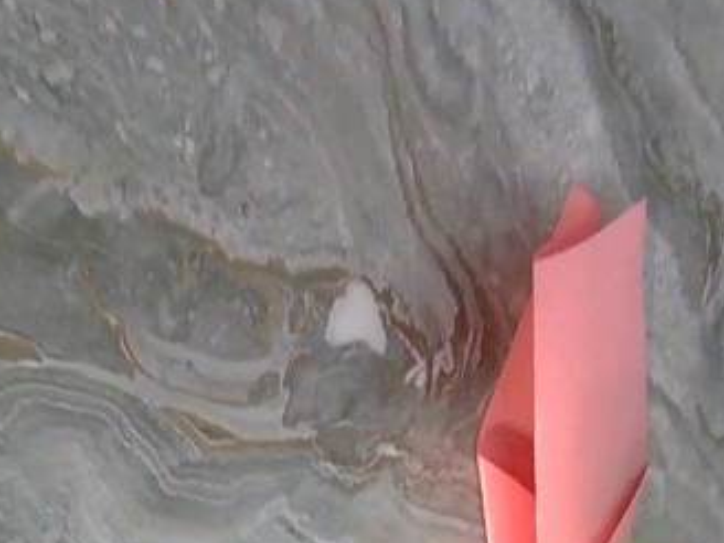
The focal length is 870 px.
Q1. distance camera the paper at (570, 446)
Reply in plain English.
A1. The camera sees the paper at (570, 446) at a depth of 10.5 in.

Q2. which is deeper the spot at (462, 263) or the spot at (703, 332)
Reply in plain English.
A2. Ranking the spot at (462, 263) and the spot at (703, 332) by depth, the farther comes out as the spot at (703, 332).

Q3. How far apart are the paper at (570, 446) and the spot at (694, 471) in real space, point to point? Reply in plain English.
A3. The distance from the paper at (570, 446) to the spot at (694, 471) is 4.3 in.

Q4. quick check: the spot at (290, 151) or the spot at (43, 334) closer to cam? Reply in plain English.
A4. Depth-wise, of the spot at (290, 151) and the spot at (43, 334), the nearer is the spot at (43, 334).

